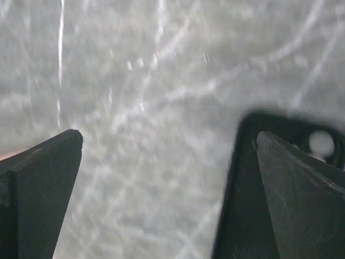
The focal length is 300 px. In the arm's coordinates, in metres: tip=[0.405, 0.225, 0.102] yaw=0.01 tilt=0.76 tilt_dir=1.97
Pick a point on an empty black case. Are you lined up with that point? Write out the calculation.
Empty black case: pixel (289, 132)
Going straight down, the gripper lands at: (212, 104)
Offset right in the image ≈ 0.058 m
Offset up in the image ≈ -0.017 m
Image right, in the arm's axes = (cos(yaw), sin(yaw)) = (cos(0.01), sin(0.01)) = (1.000, 0.010)
Image up, in the arm's axes = (-sin(yaw), cos(yaw)) = (-0.010, 1.000)
Move = offset right × image right + offset up × image up = 0.058 × (1.000, 0.010) + (-0.017) × (-0.010, 1.000) = (0.058, -0.016) m
New position = tip + move = (0.405, 0.225) + (0.058, -0.016) = (0.463, 0.209) m
Distance to move = √(0.058² + (-0.016)²) = 0.060 m
Lined up (within 0.02 m)? 0.060 ≥ 0.02, so no
